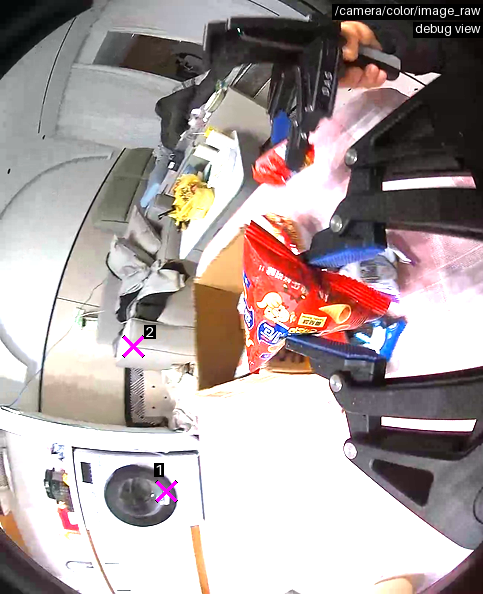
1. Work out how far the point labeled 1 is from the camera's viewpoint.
About 1.3 metres from the camera.
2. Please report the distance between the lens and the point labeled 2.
Close to 1.4 metres.
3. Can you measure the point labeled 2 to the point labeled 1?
It's about 1.2 metres.
